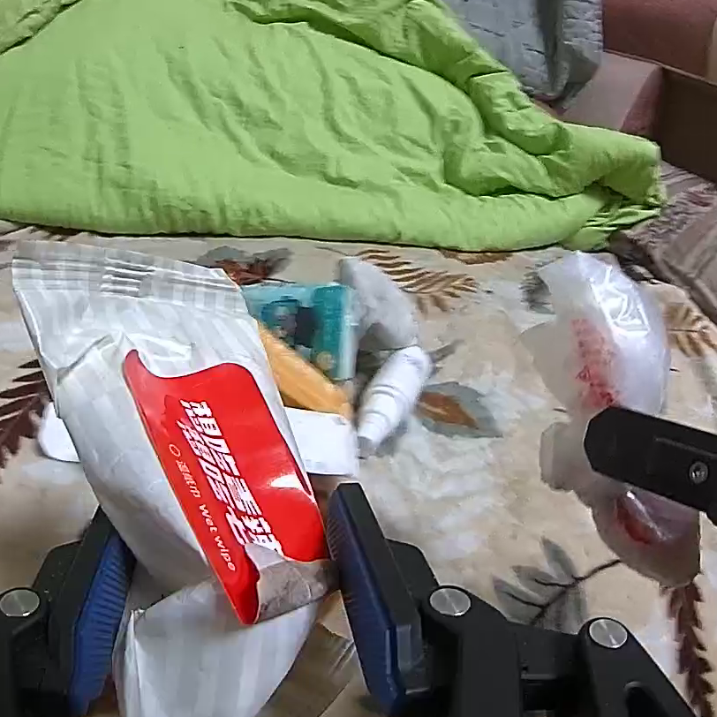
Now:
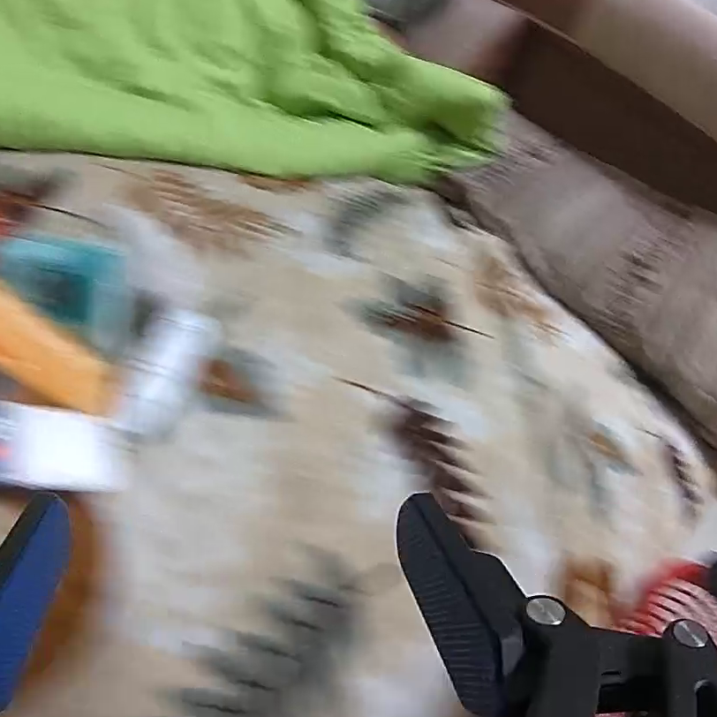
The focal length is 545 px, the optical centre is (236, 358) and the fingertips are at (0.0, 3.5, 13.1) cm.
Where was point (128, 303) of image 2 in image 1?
[355, 336]
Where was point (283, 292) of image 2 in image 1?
[489, 338]
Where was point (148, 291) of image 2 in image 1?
[374, 326]
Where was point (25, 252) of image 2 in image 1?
[259, 294]
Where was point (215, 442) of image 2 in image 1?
[442, 455]
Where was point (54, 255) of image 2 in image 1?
[286, 293]
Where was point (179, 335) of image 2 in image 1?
[403, 363]
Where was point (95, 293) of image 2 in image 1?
[327, 323]
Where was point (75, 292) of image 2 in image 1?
[308, 325]
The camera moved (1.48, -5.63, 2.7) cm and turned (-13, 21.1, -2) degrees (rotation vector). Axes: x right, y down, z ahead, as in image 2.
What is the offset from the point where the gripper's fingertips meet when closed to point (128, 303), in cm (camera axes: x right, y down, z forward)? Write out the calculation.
Same point in image 1: (355, 336)
Lens distortion: small
With the camera's turn undone = (355, 336) rotated by (13, -21.1, 2) degrees = (155, 209)
Disparity in y = 209 - 303 = -94 px
Pixels from centre = 209 - 358 = -149 px
Depth = (focal length * move down - pixels from centre * move ahead) / disparity = (545 * (-5.63) - (-149) * 2.7) / (-94) = (-3068.35 - (-402.3)) / (-94) = -2666.05 / (-94) = 28.4 cm
Right of the camera = (x - centre x) * depth / focal length = (128 - 236) * 28.4 / 545 = -5.6 cm
Down from the camera = (y - centre y) * depth / focal length = (303 - 358) * 28.4 / 545 = -2.9 cm
From the fingertips = (right, down, depth) - fingertips = (-5.6, -2.9, 28.4) - (0.0, 3.5, 13.1) = (-5.6, -6.4, 15.3) cm
If I closed now, would that point be between the fingertips? no
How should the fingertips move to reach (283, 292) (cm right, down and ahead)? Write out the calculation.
Same point in image 1: (489, 338)
Lens distortion: significant, but it mostly cancels in the depth
With the camera's turn undone = (489, 338) rotated by (13, -21.1, 2) degrees = (278, 223)
Disparity in y = 223 - 292 = -69 px
Pixels from centre = 223 - 358 = -135 px
Depth = (focal length * move down - pixels from centre * move ahead) / disparity = (545 * (-5.63) - (-135) * 2.7) / (-69) = (-3068.35 - (-364.5)) / (-69) = -2703.85 / (-69) = 39.2 cm
Right of the camera = (x - centre x) * depth / focal length = (283 - 236) * 39.2 / 545 = 3.4 cm
Down from the camera = (y - centre y) * depth / focal length = (292 - 358) * 39.2 / 545 = -4.7 cm
From the fingertips = (right, down, depth) - fingertips = (3.4, -4.7, 39.2) - (0.0, 3.5, 13.1) = (3.4, -8.2, 26.1) cm
If I closed now, would that point be between the fingertips? no
